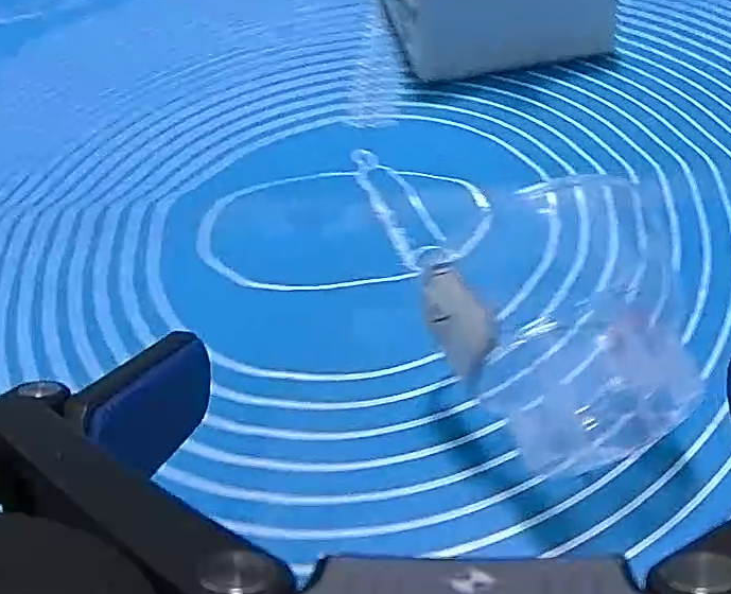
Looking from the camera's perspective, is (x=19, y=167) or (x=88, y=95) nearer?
(x=19, y=167)

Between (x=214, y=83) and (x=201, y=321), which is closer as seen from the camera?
(x=201, y=321)

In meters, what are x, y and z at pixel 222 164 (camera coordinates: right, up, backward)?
(-0.056, 0.050, -0.303)

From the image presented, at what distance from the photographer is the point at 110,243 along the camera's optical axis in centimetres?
27.7

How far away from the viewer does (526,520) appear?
0.582ft

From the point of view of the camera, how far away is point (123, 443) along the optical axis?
115 mm

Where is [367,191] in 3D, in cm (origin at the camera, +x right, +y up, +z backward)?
(0.1, 3.7, -27.7)

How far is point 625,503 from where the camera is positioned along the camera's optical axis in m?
0.175

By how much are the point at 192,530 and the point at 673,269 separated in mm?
191

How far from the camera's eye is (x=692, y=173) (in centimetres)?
25.7

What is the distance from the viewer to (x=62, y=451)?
86 millimetres

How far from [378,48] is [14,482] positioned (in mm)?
303

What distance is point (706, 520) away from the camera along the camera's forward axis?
0.549ft

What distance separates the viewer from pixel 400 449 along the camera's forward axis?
198 millimetres

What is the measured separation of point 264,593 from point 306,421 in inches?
5.70

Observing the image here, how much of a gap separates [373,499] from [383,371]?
0.041m

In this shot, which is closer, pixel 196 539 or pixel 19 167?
pixel 196 539

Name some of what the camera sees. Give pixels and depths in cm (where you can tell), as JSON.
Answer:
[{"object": "blue mat", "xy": [49, 119], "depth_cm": 35.4}, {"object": "clear plastic cup", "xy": [595, 310]}]
